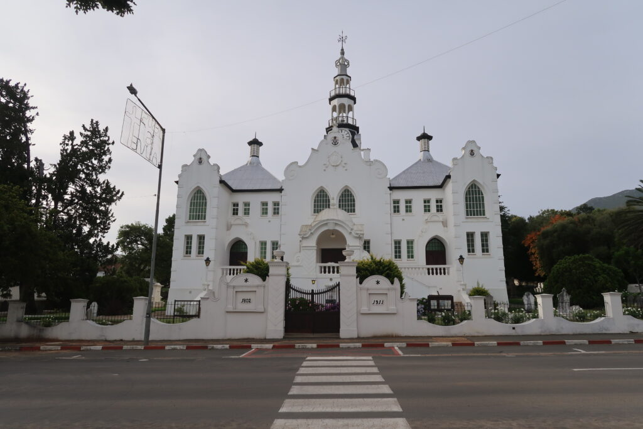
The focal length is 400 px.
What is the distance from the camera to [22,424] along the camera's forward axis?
5828 millimetres

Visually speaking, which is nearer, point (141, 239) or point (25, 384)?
point (25, 384)

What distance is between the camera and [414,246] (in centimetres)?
3175

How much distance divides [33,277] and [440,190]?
27.4 metres

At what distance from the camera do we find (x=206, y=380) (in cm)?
873

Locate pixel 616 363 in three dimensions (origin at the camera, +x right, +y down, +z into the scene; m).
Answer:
(7.45, 3.78, 10.17)

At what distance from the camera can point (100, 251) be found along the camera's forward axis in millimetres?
32781

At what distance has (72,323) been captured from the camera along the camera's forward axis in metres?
17.0

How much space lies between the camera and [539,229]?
1997 inches

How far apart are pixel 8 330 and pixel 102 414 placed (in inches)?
576

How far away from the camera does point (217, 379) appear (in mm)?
8836

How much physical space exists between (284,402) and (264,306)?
33.6ft

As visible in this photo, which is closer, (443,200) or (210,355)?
(210,355)

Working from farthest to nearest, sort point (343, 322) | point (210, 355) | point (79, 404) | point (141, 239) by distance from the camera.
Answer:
point (141, 239), point (343, 322), point (210, 355), point (79, 404)

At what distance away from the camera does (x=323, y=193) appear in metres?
33.4

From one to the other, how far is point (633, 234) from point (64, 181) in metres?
45.2

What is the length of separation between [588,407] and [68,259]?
26901 millimetres

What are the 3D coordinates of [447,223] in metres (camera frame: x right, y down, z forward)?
(9.84, 0.69, 31.45)

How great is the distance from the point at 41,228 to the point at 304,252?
1539cm

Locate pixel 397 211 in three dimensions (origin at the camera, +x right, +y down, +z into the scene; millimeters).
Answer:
(6133, -204, 32625)

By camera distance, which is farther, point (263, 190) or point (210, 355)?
point (263, 190)

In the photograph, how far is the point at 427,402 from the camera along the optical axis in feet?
21.5

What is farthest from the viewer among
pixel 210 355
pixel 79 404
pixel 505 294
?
pixel 505 294
